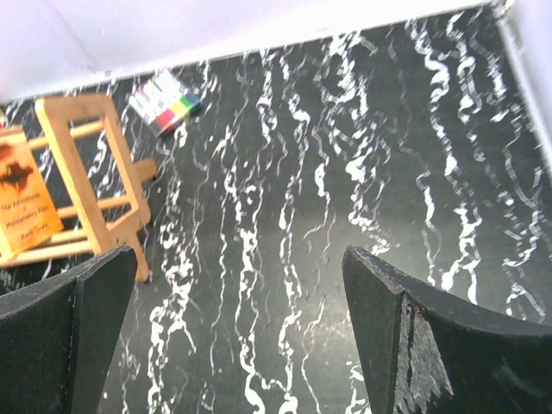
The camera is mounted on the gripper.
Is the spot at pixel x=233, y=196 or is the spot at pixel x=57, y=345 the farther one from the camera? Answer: the spot at pixel x=233, y=196
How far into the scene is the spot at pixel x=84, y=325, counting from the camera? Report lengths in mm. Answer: 102 millimeters
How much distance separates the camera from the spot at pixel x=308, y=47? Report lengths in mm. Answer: 685 millimeters
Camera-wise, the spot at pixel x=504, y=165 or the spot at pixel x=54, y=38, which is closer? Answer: the spot at pixel x=504, y=165
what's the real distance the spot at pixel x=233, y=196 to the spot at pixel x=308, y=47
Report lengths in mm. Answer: 318 millimeters
